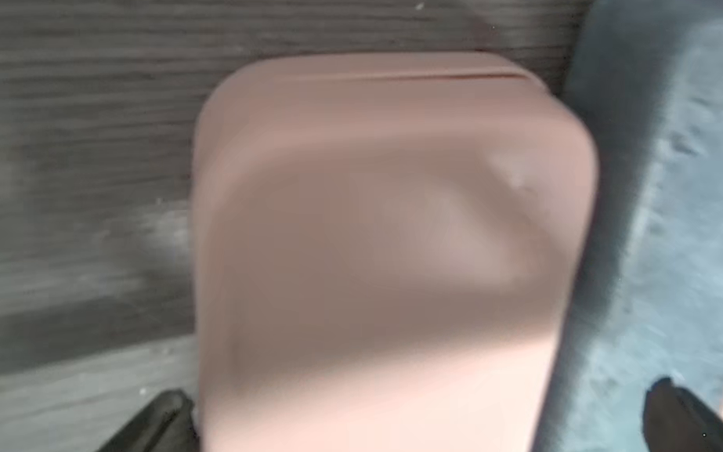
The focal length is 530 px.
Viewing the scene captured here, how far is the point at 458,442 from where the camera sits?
100 mm

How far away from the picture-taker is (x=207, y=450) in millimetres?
89

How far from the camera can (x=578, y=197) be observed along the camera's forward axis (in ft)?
0.27

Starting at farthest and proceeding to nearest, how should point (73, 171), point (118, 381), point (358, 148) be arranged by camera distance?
point (118, 381) → point (73, 171) → point (358, 148)

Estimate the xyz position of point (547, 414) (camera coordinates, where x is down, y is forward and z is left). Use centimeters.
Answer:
(3.8, 12.1, -4.2)

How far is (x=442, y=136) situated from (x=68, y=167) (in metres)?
0.06

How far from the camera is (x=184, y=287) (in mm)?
109

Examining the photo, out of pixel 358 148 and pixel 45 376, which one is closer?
pixel 358 148

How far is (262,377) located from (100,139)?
0.146 ft

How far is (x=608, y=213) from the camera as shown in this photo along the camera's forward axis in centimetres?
9.5

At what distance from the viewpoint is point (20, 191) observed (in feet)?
0.29

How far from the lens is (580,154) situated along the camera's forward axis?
78 millimetres

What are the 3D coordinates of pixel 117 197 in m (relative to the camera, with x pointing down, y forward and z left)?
(-0.005, 0.096, 0.042)

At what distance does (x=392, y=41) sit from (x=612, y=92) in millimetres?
42

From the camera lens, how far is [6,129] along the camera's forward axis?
0.08 metres

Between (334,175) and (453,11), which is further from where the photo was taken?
(453,11)

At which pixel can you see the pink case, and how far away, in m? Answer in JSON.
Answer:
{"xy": [379, 283], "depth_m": 0.078}
